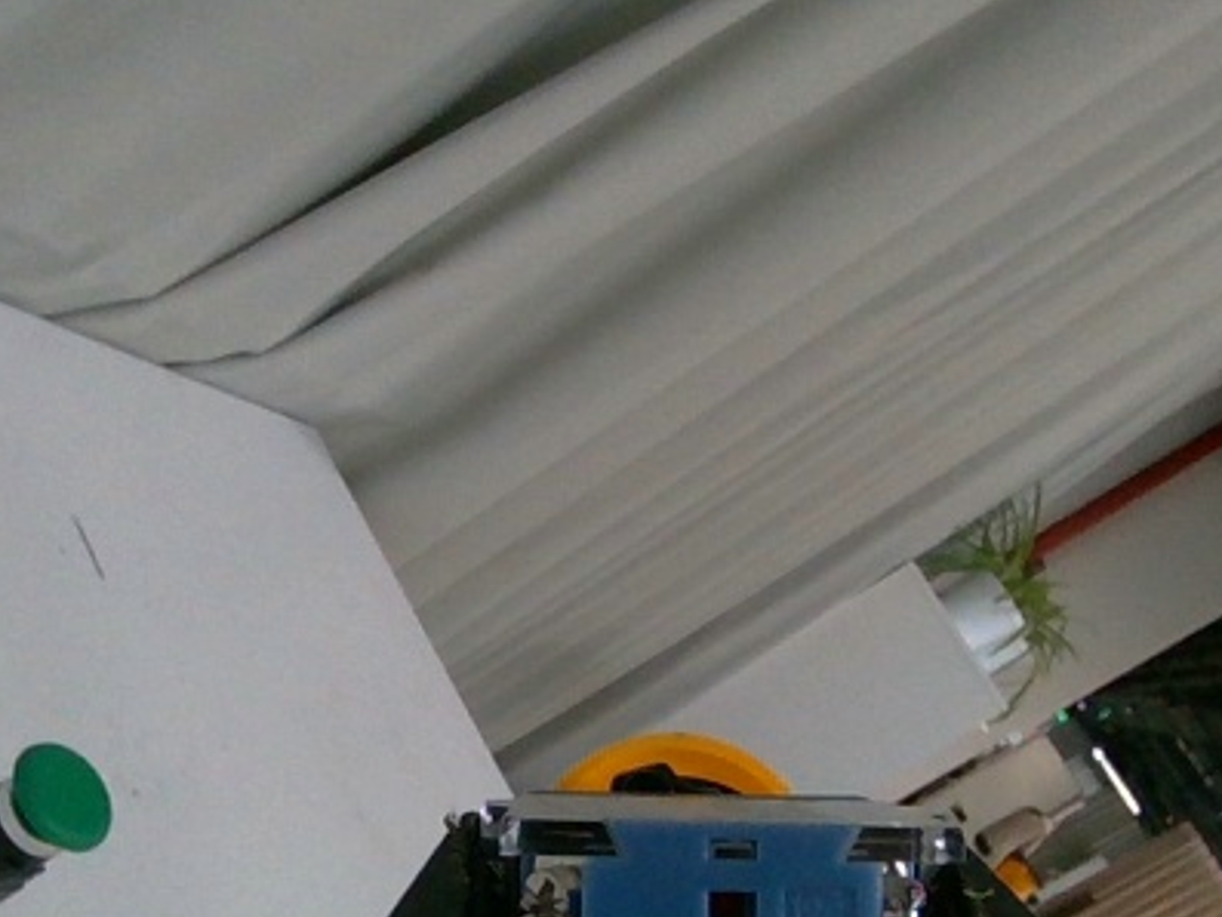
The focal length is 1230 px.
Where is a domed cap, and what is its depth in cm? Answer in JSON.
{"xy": [63, 798], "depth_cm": 38.3}
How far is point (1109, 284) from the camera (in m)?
1.485
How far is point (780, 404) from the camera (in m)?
1.251
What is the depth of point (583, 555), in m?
1.343
